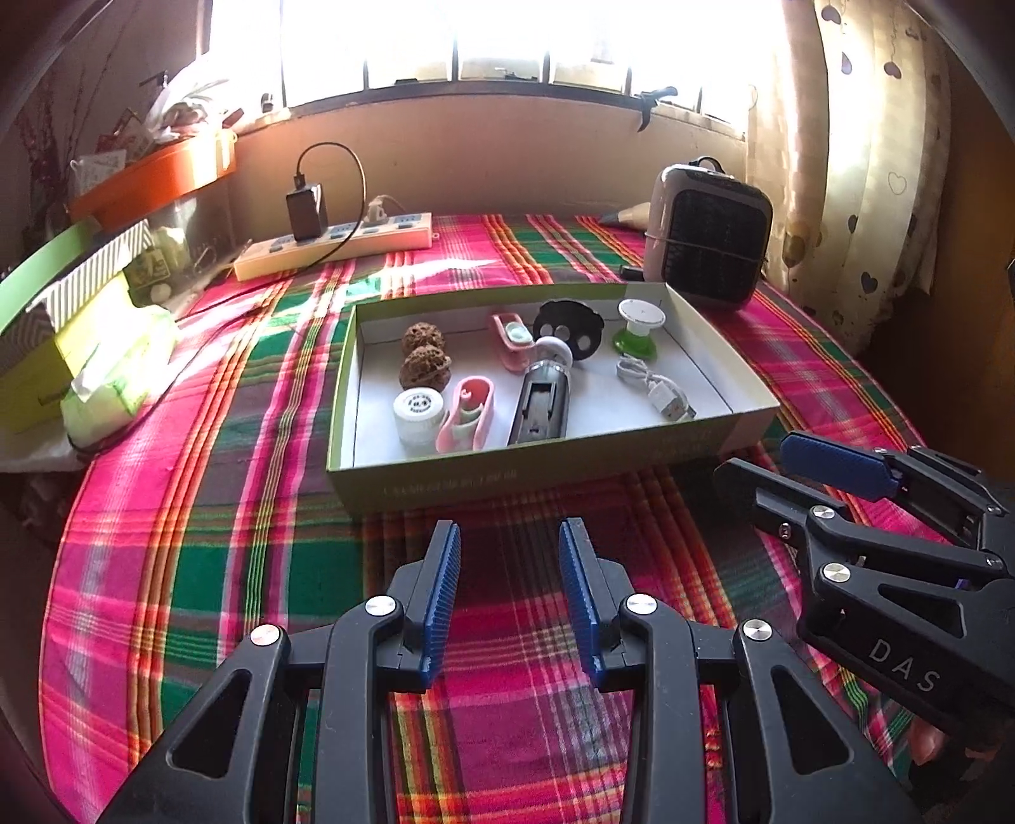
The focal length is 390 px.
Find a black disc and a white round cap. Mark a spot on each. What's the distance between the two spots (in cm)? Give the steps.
Black disc: at (566, 322), depth ≈ 25.1 cm
White round cap: at (417, 411), depth ≈ 19.4 cm
Difference in the image plane ≈ 10.5 cm
Depth difference = 25.1 - 19.4 = 5.7 cm
Distance = √(difference in the image plane² + depth difference²) = √(10.5² + 5.7²) = 11.9 cm
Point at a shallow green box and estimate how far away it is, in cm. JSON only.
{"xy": [546, 473], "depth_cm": 17.4}
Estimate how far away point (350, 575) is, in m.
0.15
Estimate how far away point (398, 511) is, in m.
0.17
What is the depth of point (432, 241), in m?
0.42
